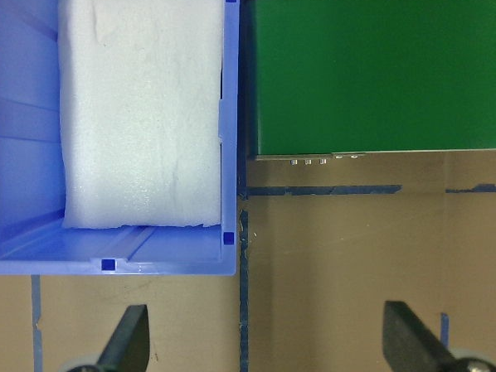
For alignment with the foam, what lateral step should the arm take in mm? 110 left
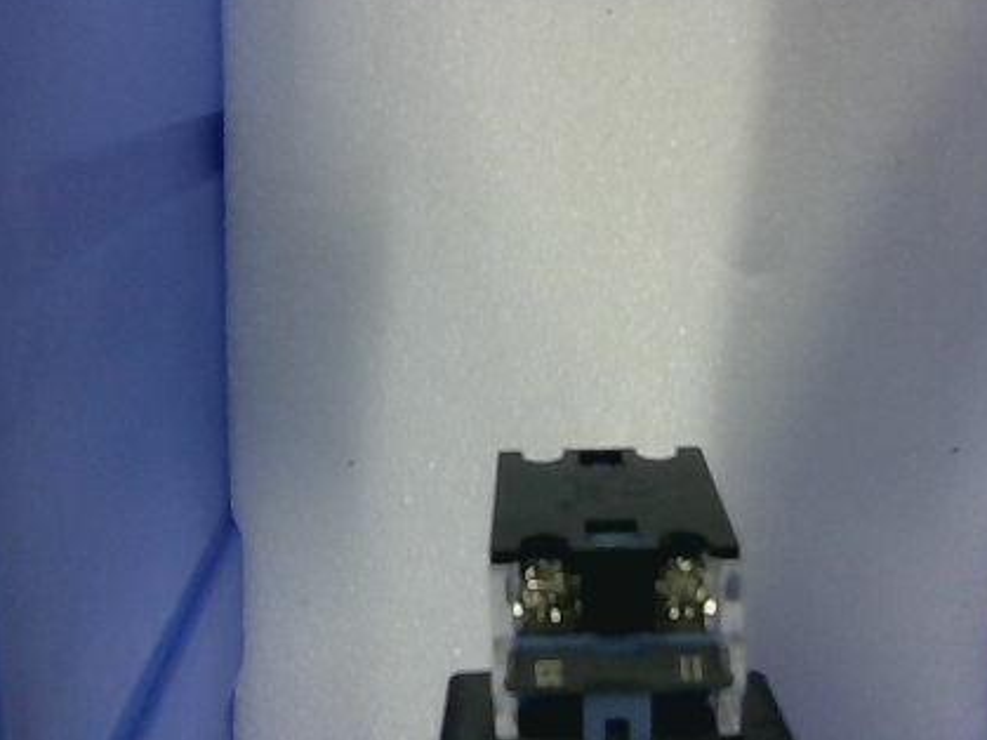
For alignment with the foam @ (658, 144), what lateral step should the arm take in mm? 14 right
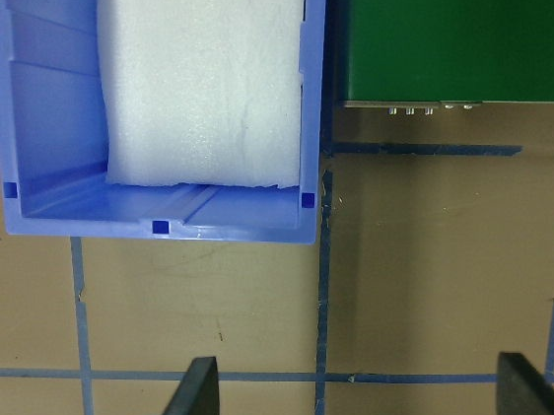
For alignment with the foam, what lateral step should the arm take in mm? 111 left
